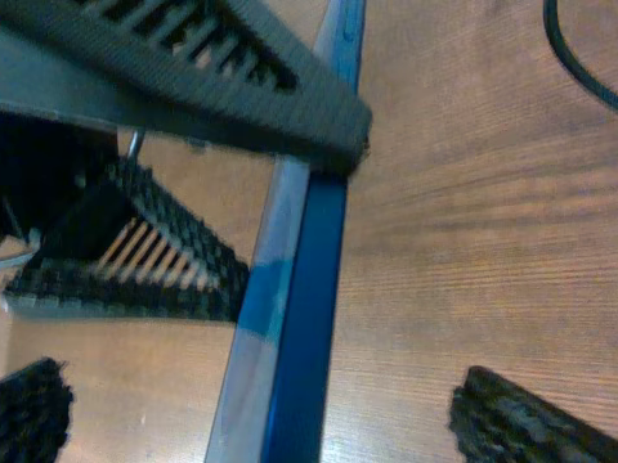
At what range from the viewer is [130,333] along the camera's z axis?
16.39 inches

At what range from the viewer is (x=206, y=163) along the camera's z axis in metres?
0.379

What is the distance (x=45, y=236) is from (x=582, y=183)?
0.214m

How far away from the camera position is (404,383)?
0.738 ft

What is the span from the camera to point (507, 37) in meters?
0.222

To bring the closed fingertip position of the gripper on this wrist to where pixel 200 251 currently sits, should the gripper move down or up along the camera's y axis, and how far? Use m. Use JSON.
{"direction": "up", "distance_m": 0.028}

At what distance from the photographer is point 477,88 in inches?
8.96

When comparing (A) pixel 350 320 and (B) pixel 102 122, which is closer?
(B) pixel 102 122

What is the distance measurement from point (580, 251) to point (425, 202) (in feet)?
0.242

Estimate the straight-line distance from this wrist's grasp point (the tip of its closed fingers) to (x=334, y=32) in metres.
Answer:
0.086

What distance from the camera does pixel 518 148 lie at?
0.210m

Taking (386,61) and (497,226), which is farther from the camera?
(386,61)

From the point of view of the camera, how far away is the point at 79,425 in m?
0.458

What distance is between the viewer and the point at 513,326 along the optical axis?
198 mm

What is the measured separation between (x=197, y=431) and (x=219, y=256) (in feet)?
0.792

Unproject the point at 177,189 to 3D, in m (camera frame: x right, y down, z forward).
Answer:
(-0.132, -0.042, 0.406)

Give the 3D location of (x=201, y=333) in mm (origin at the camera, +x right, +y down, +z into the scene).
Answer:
(-90, 85, 340)

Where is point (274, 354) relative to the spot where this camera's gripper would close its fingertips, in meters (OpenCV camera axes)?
(0.005, -0.016, -0.032)

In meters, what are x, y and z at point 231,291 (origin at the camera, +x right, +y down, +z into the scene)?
(-0.026, 0.020, 0.137)

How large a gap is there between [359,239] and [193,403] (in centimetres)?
19.8

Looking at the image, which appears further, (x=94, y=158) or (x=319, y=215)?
(x=94, y=158)

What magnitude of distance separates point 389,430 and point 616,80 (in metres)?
0.194

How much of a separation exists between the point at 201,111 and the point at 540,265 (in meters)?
0.181

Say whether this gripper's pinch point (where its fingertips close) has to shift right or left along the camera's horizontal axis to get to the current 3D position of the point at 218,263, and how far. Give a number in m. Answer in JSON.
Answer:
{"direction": "left", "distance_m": 0.021}

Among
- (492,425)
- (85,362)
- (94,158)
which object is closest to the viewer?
(492,425)

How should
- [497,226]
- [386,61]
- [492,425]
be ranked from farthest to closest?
[386,61], [497,226], [492,425]

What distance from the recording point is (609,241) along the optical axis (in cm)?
18.2
